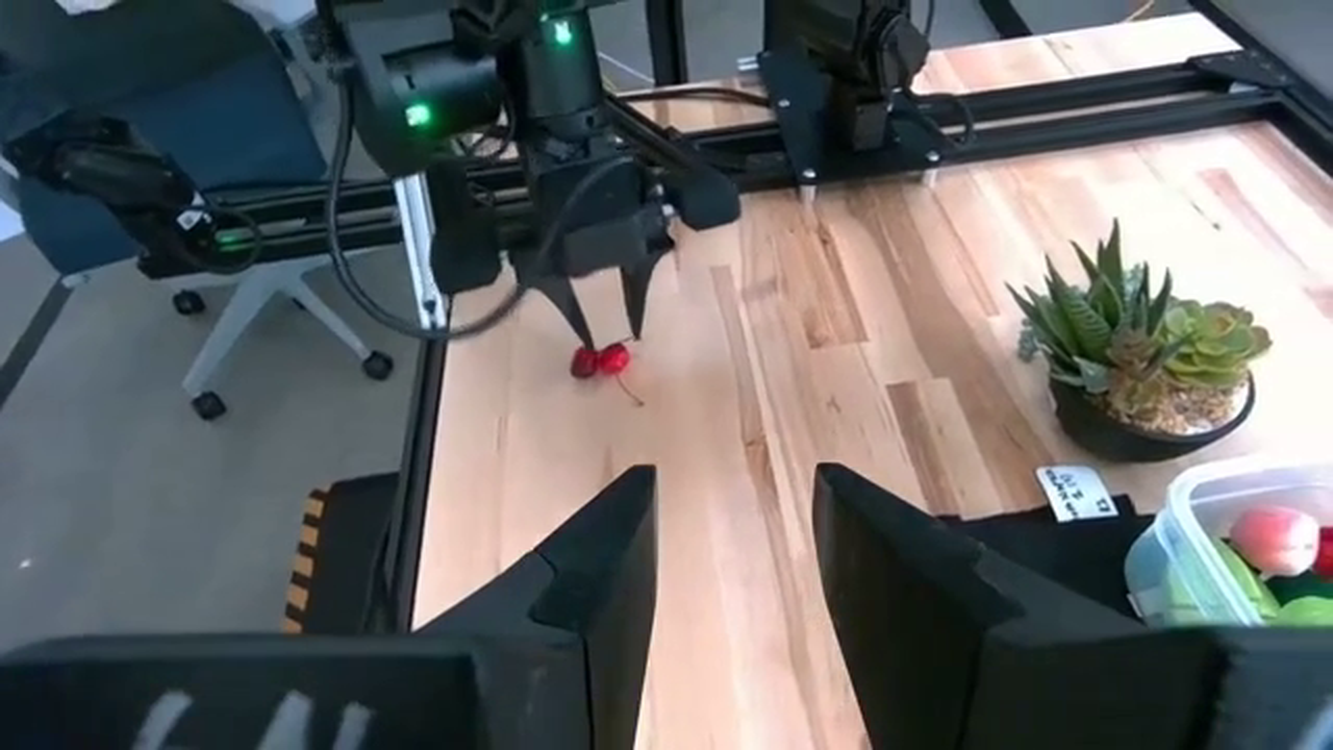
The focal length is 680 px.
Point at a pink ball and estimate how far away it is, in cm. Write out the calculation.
Position in the image: (1275, 532)
Opposite edges: (1274, 507), (1274, 573)
Apparent size = 573 - 507 = 66 px
Physical size ≈ 3.2 cm
Distance = focal length · physical size / apparent size = 680 · 3.2 / 66 = 33.0 cm
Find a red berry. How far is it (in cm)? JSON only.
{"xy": [586, 361], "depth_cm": 48.1}
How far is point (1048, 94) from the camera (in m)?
0.627
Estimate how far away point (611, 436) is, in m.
0.460
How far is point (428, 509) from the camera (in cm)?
43.8
